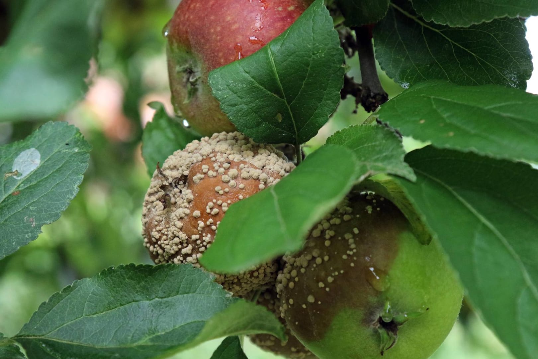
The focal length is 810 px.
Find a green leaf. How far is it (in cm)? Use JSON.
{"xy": [282, 212], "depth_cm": 23.8}
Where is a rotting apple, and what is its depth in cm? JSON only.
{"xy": [208, 201], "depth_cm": 29.5}
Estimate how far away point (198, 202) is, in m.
0.297
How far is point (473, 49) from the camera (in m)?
0.307
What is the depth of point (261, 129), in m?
0.298
